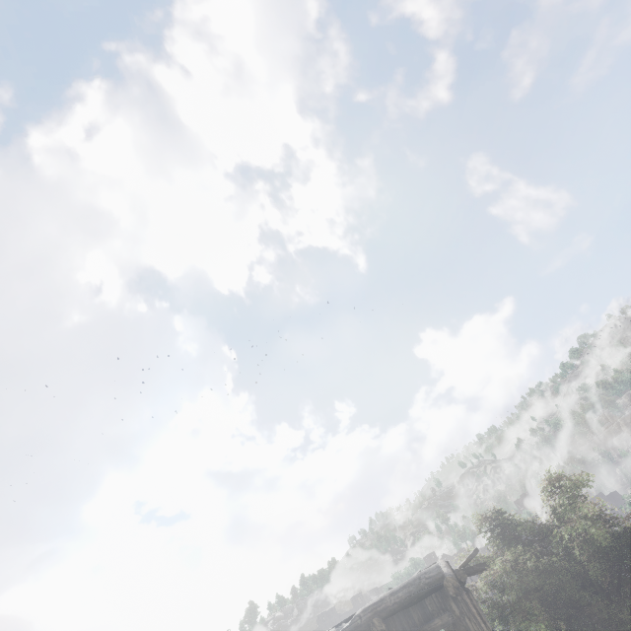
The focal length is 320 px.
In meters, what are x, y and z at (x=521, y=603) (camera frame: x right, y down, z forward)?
(10.29, 14.43, 15.79)

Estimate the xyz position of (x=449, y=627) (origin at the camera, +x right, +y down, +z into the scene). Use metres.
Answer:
(3.39, 7.92, 8.01)

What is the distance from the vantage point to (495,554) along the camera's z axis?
19469 millimetres

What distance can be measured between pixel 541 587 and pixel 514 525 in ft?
19.8

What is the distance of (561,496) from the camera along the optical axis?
1942 centimetres

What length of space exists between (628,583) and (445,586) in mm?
18031

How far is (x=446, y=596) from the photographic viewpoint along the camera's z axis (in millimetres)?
8414

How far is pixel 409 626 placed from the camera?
27.2 feet

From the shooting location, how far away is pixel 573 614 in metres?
14.8

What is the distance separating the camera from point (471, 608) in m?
8.16

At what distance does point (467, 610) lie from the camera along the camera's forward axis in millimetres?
8102

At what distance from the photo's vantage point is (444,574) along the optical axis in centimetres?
870

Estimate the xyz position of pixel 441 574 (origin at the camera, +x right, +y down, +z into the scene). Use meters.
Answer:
(3.46, 7.13, 8.69)

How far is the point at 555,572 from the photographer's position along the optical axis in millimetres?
16031
